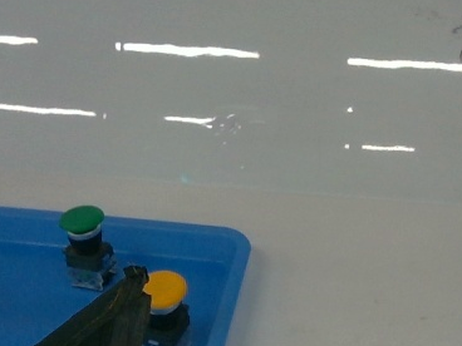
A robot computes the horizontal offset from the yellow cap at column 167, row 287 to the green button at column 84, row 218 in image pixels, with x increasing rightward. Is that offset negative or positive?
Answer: negative
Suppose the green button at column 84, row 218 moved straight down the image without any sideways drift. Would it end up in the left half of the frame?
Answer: yes
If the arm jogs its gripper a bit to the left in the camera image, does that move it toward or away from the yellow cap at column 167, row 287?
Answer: toward
